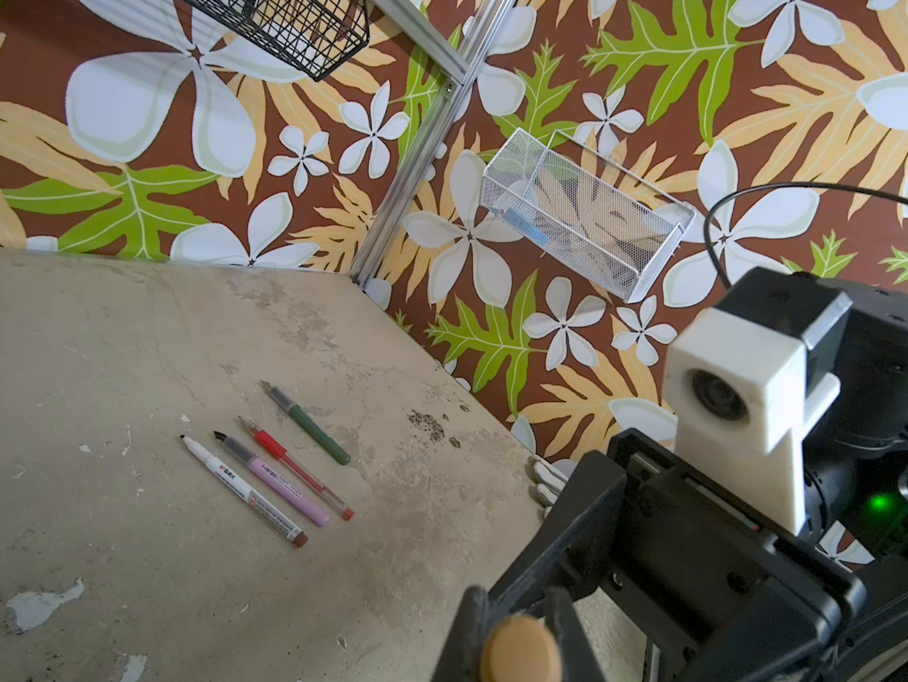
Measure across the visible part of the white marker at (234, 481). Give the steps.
True size ≈ 13.0 cm
Opposite edges: (182, 435), (304, 543)
Apparent size = √((304 - 182)² + (543 - 435)²) = 163 px
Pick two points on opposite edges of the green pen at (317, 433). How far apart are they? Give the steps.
True size ≈ 12.5 cm
Opposite edges: (265, 381), (346, 463)
Apparent size = √((346 - 265)² + (463 - 381)²) = 115 px
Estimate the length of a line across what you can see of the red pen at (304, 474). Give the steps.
True size ≈ 14.0 cm
Opposite edges: (239, 416), (352, 517)
Apparent size = √((352 - 239)² + (517 - 416)²) = 152 px
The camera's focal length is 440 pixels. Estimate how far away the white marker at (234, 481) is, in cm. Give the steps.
Depth = focal length · true size / apparent size = 440 · 13.0 / 163 = 35.1 cm
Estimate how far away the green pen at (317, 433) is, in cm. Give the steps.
Depth = focal length · true size / apparent size = 440 · 12.5 / 115 = 47.8 cm
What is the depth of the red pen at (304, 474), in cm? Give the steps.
Depth = focal length · true size / apparent size = 440 · 14.0 / 152 = 40.5 cm
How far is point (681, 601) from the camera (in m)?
0.177
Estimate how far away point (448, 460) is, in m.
0.566
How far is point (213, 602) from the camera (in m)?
0.290
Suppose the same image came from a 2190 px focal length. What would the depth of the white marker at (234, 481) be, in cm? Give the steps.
Depth = focal length · true size / apparent size = 2190 · 13.0 / 163 = 174.7 cm
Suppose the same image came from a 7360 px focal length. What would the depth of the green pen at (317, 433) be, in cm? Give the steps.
Depth = focal length · true size / apparent size = 7360 · 12.5 / 115 = 800.0 cm
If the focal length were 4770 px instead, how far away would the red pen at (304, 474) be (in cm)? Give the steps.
Depth = focal length · true size / apparent size = 4770 · 14.0 / 152 = 439.3 cm
